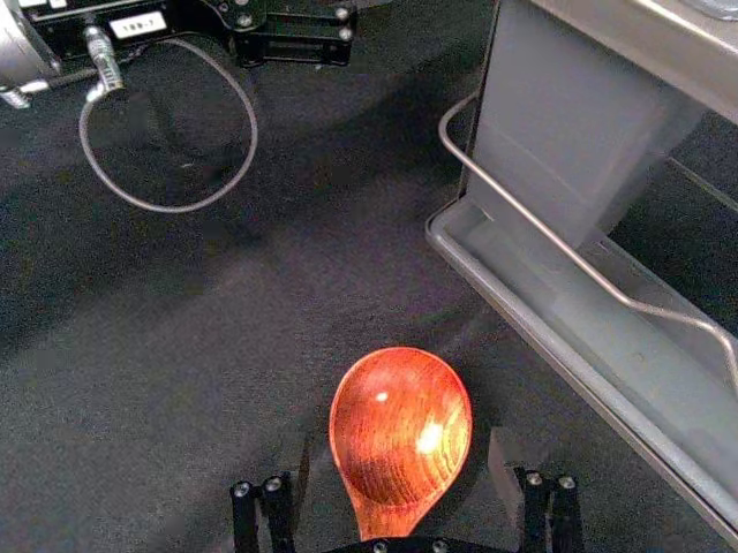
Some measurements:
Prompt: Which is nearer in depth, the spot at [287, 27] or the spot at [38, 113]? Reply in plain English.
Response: The spot at [287, 27] and the spot at [38, 113] differ in depth, and the closer of them is the spot at [287, 27].

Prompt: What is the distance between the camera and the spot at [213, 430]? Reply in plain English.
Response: The spot at [213, 430] has a depth from the camera of 228 mm.

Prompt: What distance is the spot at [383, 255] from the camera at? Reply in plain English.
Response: The distance from the camera to the spot at [383, 255] is 258 mm.

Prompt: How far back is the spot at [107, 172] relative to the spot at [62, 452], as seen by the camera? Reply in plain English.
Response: The spot at [107, 172] is farther from the camera than the spot at [62, 452] by 67 mm.

